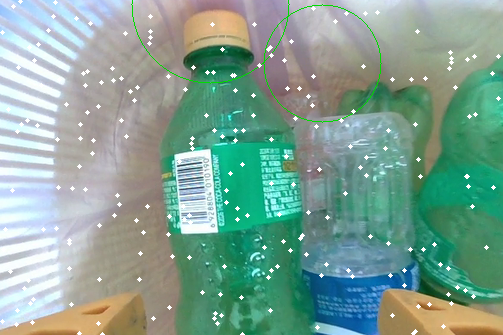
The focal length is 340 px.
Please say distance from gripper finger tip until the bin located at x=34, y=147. 10.6 cm
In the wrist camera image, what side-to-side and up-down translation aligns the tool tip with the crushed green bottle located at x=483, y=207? 9.3 cm right, 0.1 cm up
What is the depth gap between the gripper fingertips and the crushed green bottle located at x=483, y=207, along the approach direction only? 5.4 cm
